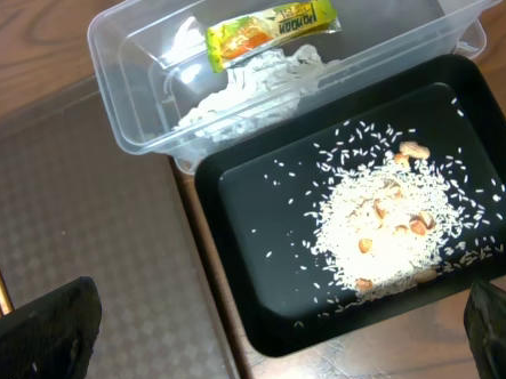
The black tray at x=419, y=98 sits 31.8 cm from the gripper's fingertips.
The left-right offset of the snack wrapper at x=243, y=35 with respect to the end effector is 3.6 cm to the left.
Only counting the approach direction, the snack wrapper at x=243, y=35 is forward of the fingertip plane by 31.9 cm.
